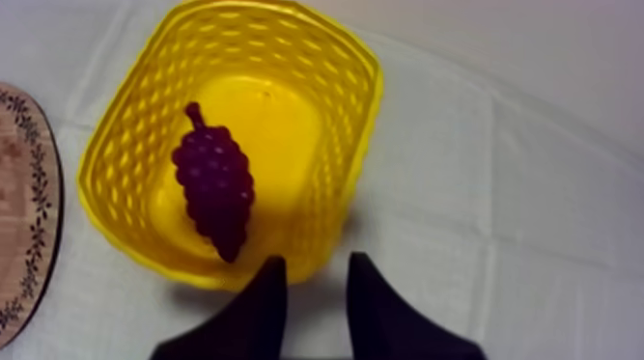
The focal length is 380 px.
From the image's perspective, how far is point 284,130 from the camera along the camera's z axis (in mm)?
357

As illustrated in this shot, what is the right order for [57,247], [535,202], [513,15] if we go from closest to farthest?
[57,247] → [513,15] → [535,202]

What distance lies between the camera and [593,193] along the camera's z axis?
16.59 inches

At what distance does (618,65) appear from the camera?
33.7 centimetres

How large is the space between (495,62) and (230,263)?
374mm

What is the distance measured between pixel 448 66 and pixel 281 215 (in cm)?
27.0

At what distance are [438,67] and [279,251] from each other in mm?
282

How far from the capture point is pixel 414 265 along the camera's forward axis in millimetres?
344

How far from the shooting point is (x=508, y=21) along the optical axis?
0.348m

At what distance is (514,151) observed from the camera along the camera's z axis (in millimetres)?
408

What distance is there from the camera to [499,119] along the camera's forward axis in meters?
0.417

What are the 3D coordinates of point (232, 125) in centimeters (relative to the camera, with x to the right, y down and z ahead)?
(-8.5, -5.1, 34.6)

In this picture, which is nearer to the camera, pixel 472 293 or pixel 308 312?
pixel 308 312

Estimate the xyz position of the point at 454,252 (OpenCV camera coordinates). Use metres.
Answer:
(0.132, 0.073, 0.356)

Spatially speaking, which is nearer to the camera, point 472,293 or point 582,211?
point 472,293

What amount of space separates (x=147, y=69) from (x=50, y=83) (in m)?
0.177

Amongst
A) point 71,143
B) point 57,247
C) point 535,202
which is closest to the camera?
point 57,247

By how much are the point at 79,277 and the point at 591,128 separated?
0.659 meters

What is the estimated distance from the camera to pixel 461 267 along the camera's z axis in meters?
0.352

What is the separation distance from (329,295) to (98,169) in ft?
0.710

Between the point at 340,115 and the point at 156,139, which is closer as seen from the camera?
the point at 156,139

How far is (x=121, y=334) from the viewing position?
273mm

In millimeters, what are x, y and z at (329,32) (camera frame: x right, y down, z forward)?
(6, -120, 288)
